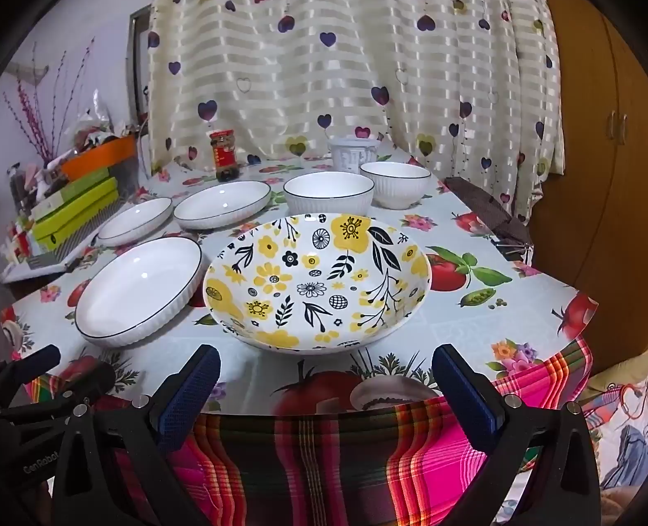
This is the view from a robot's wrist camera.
**Question:** Which is further into the scene, the point at (x=270, y=87) or the point at (x=200, y=309)?
**Answer:** point at (x=270, y=87)

**Question:** Quick sanity check: the point at (x=190, y=77) more than 100 centimeters out from the camera? (Y/N)
**Answer:** N.

**Question:** Find the depth of the point at (x=429, y=405). [centimetres] Round it.
**Answer:** 14

**Question:** How far apart are the point at (x=188, y=451) and the point at (x=200, y=309) in real space, point to point (centimetres)? Round it.
**Answer:** 14

**Question:** Say the depth of the point at (x=188, y=451). [centimetres] Round it.
**Answer:** 12

**Question:** Now find how far the point at (x=207, y=451) is from the point at (x=349, y=101). [centimetres] Round it.
**Answer:** 83

**Question:** Camera-to-point at (x=349, y=101) range (centimetres)? Round it.
**Answer:** 66

**Question:** Say the depth of the point at (x=207, y=451). [centimetres] Round it.
**Answer:** 12

